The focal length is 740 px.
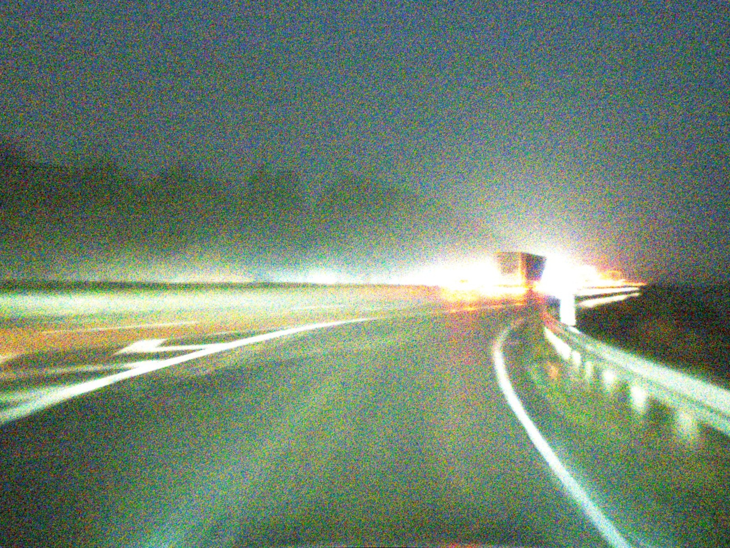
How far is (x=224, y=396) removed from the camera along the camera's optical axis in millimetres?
9011

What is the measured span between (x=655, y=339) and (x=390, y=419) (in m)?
14.7

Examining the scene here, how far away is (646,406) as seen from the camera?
25.0 ft

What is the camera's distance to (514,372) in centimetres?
1224

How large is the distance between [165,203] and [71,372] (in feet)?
235

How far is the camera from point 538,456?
639 cm

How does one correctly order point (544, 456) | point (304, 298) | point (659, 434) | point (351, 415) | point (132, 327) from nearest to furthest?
point (544, 456) → point (659, 434) → point (351, 415) → point (132, 327) → point (304, 298)

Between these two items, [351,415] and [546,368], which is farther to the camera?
[546,368]

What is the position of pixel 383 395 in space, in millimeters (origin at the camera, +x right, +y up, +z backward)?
(226, -1448, -9218)

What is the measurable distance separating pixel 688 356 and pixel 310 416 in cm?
1151

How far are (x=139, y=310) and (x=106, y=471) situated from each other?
1143 inches

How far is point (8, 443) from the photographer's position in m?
6.24

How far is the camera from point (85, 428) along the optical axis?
267 inches

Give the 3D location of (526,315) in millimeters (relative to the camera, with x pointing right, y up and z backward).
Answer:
(2924, -712, -13262)

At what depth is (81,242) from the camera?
67111 mm

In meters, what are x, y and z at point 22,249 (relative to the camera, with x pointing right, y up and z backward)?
(-28.35, 1.97, -61.39)

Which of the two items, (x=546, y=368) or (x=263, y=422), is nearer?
(x=263, y=422)

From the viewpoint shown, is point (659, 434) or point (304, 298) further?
point (304, 298)

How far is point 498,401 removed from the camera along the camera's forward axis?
30.3 feet

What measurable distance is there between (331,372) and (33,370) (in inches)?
169

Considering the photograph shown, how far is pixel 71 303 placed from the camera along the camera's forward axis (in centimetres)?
3026

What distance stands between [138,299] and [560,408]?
27487mm

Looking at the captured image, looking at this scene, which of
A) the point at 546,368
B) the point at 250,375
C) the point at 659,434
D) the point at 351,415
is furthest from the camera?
the point at 546,368
